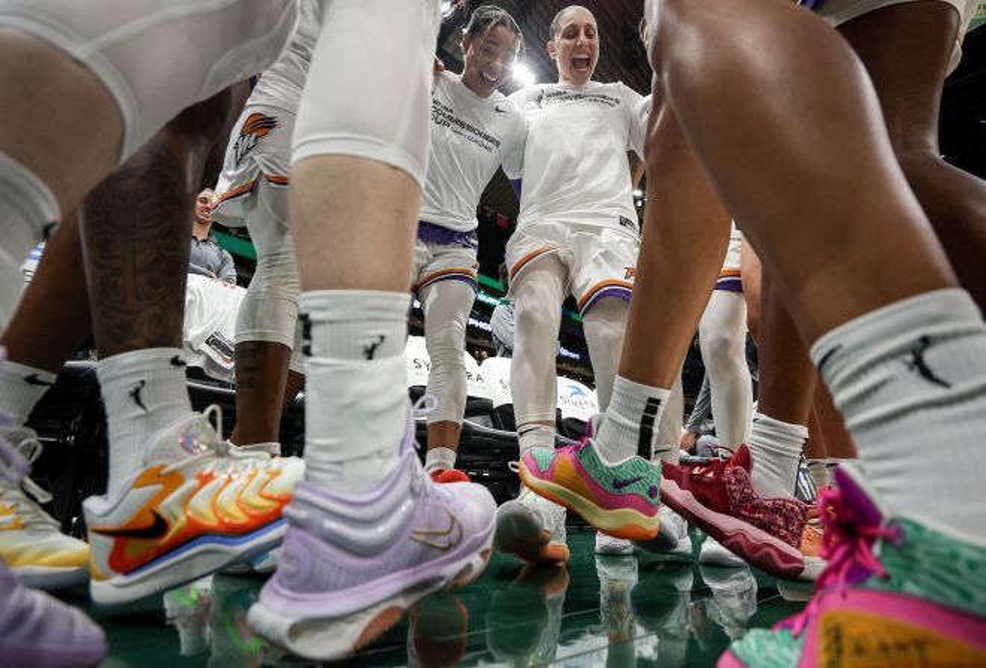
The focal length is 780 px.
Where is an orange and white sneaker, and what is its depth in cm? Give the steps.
Location: (185, 513)
Edges: (91, 568), (296, 458)
Span in pixels = √((296 − 91)² + (568 − 458)²) = 233 px
Physical span ≈ 24.2 cm
Depth = focal length × physical span ÷ span in pixels = 780 × 24.2 ÷ 233 = 81.0 cm
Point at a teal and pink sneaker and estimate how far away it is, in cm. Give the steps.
Location: (598, 487)
Edges: (520, 458), (656, 511)
Span in pixels = √((656 − 520)² + (511 − 458)²) = 146 px
Physical span ≈ 21.0 cm
Depth = focal length × physical span ÷ span in pixels = 780 × 21.0 ÷ 146 = 112.2 cm
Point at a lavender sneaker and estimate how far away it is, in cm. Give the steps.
Location: (371, 558)
Edges: (254, 629), (484, 489)
Span in pixels = √((484 − 254)² + (629 − 489)²) = 269 px
Physical span ≈ 23.0 cm
Depth = focal length × physical span ÷ span in pixels = 780 × 23.0 ÷ 269 = 66.7 cm
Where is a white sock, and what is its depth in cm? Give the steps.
Location: (354, 386)
Edges: (350, 493), (357, 290)
Span in pixels = √((357 − 350)² + (493 − 290)²) = 203 px
Physical span ≈ 17.9 cm
Depth = focal length × physical span ÷ span in pixels = 780 × 17.9 ÷ 203 = 68.8 cm
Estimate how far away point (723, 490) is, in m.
1.170
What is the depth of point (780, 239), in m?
0.590
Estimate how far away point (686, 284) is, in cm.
114.6
